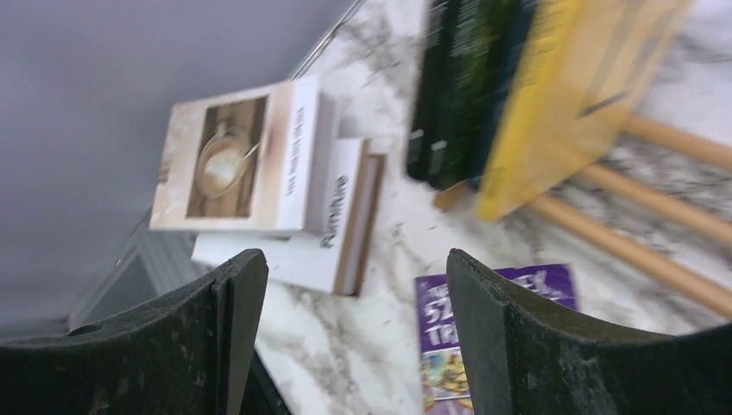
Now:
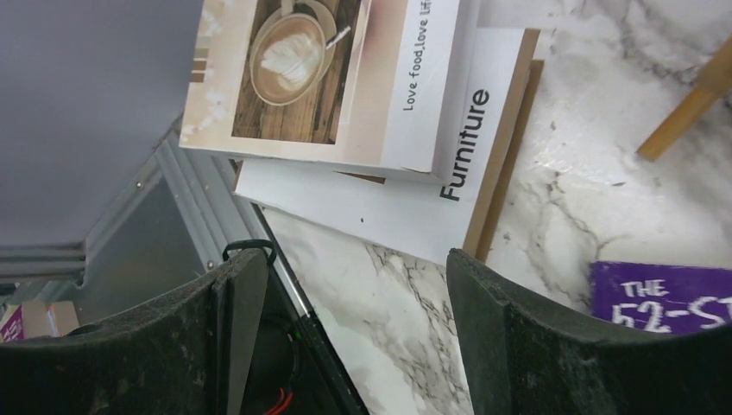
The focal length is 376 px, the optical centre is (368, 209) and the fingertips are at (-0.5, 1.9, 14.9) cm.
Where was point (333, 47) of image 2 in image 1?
[248, 158]
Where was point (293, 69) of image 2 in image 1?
[224, 172]
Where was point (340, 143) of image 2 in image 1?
[253, 216]
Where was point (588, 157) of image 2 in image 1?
[415, 212]
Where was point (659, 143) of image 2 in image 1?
[447, 199]
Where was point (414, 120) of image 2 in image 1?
[292, 199]
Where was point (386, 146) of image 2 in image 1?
[278, 216]
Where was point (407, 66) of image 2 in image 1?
[288, 167]
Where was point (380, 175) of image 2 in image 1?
[286, 235]
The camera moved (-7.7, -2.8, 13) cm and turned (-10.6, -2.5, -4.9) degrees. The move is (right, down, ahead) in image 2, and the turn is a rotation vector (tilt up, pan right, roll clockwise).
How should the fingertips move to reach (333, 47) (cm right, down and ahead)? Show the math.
Same point in image 1: (248, 158)
Lens distortion: small
Without the rotation = (248, 158) rotated by (10.6, 2.5, 4.9) degrees = (269, 76)
Parallax in x = 269 - 333 = -64 px
Pixels from centre = 269 - 368 = -99 px
Depth = (focal length * move right - pixels from centre * move ahead) / parallax = (376 * (-7.7) - (-99) * 13) / (-64) = (-2895.2 - (-1287)) / (-64) = -1608.2 / (-64) = 25.1 cm
Right of the camera = (x - centre x) * depth / focal length = (333 - 368) * 25.1 / 376 = -2.3 cm
Down from the camera = (y - centre y) * depth / focal length = (47 - 209) * 25.1 / 376 = -10.8 cm
From the fingertips = (right, down, depth) - fingertips = (-2.3, -10.8, 25.1) - (-0.5, 1.9, 14.9) = (-1.8, -12.7, 10.2) cm
Would closing now pinch that exact spot? no
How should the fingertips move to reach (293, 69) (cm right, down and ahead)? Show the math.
Same point in image 1: (224, 172)
Lens distortion: small
Without the rotation = (224, 172) rotated by (10.6, 2.5, 4.9) degrees = (244, 89)
Parallax in x = 244 - 293 = -49 px
Pixels from centre = 244 - 368 = -124 px
Depth = (focal length * move right - pixels from centre * move ahead) / parallax = (376 * (-7.7) - (-124) * 13) / (-49) = (-2895.2 - (-1612)) / (-49) = -1283.2 / (-49) = 26.2 cm
Right of the camera = (x - centre x) * depth / focal length = (293 - 368) * 26.2 / 376 = -5.2 cm
Down from the camera = (y - centre y) * depth / focal length = (69 - 209) * 26.2 / 376 = -9.8 cm
From the fingertips = (right, down, depth) - fingertips = (-5.2, -9.8, 26.2) - (-0.5, 1.9, 14.9) = (-4.7, -11.7, 11.3) cm
Would closing now pinch that exact spot? no
